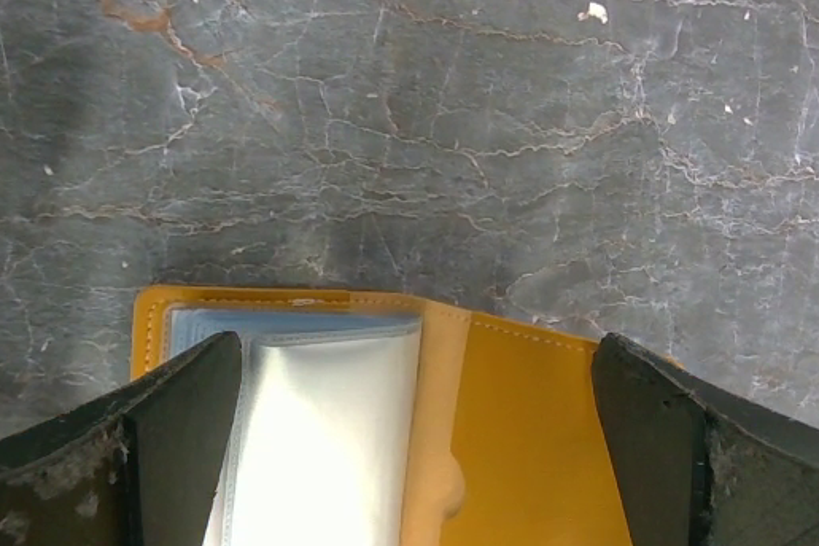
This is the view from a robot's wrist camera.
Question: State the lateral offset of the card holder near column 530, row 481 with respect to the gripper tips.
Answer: Right by 2.9 cm.

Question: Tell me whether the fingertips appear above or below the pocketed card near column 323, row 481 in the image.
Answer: Above.

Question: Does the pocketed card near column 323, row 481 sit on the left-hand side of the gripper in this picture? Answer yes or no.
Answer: Yes.

